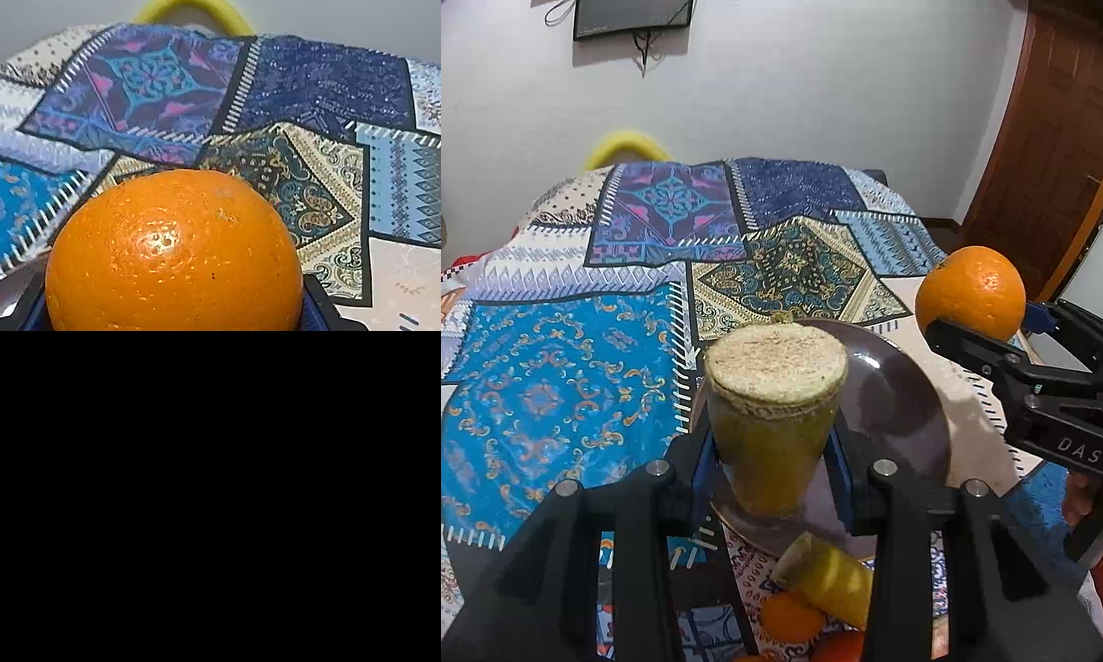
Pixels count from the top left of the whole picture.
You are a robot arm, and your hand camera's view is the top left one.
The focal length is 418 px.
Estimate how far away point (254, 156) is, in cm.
35.2
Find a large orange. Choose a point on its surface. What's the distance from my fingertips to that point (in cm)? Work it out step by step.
Where the fingertips would meet: pixel (175, 294), depth ≈ 12.9 cm
Large orange: pixel (174, 279), depth ≈ 8.5 cm
Forward = object depth - fingertip depth = 8.5 - 12.9 = -4.4 cm
Right of the fingertips ≈ -0.1 cm
Down from the fingertips ≈ -1.6 cm
Total distance = √(forward² + right² + down²) = √((-4.4)² + (-0.1)² + (-1.6)²) = 4.7 cm
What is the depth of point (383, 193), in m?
0.330
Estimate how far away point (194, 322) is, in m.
0.084
